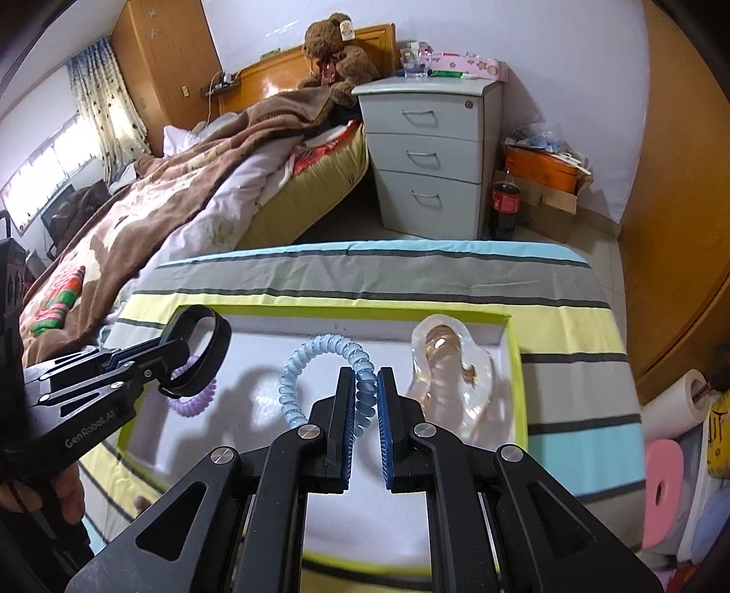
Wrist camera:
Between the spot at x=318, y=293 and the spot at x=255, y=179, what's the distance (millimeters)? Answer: About 548 millimeters
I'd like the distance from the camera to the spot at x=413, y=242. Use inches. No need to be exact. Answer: About 10 inches
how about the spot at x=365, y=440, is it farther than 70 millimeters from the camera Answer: Yep
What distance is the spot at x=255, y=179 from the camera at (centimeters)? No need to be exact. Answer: About 63 centimeters
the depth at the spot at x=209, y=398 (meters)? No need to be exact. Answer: About 0.19 meters
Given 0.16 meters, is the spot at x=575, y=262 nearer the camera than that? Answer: Nope
